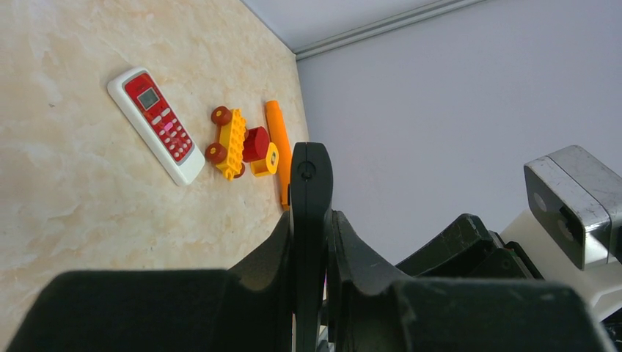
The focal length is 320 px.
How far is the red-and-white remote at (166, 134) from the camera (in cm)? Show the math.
Actual size ≈ 13.1 cm
Opposite edges: (122, 74), (196, 175)
Size in pixels = sqrt((196 - 122)^2 + (175 - 74)^2) = 125 px
Distance = focal length * actual size / size in pixels = 320 * 13.1 / 125 = 33.5 cm
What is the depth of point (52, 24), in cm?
27.0
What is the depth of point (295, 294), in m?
0.113
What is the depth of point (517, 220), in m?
0.178
